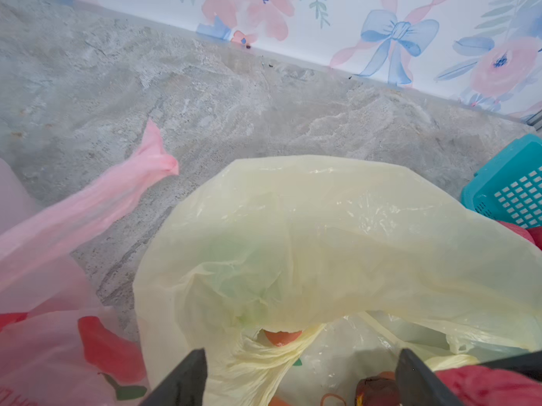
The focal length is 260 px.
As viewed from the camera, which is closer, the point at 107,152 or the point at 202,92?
the point at 107,152

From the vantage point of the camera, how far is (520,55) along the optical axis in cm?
47.1

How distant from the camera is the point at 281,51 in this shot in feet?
1.511

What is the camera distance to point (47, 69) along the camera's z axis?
0.323m

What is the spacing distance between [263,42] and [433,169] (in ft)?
1.148

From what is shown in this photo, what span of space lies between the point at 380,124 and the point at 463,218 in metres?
0.293

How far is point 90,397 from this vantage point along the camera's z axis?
146mm

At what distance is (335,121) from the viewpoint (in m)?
0.402

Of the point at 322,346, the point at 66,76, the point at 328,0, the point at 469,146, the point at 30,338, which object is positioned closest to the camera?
the point at 30,338

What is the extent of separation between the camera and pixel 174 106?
342 millimetres

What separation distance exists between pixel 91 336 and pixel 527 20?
72.7 centimetres

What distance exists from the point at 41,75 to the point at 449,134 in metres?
0.607

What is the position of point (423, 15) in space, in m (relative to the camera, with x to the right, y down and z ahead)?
(0.258, -0.295, 0.417)

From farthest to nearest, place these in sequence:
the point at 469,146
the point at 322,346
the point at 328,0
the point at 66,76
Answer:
the point at 469,146
the point at 328,0
the point at 66,76
the point at 322,346

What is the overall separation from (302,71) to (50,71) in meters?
0.320

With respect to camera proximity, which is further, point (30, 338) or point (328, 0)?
point (328, 0)

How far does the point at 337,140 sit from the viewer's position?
15.16 inches

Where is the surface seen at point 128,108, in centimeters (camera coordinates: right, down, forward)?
(-16.0, -10.1, 32.6)

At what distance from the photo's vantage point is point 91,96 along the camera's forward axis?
322mm

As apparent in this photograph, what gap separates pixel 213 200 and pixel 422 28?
49.4 centimetres

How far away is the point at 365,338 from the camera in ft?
0.875

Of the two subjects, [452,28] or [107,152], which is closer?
[107,152]

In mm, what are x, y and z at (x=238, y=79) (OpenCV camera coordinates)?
(-44, -166, 389)
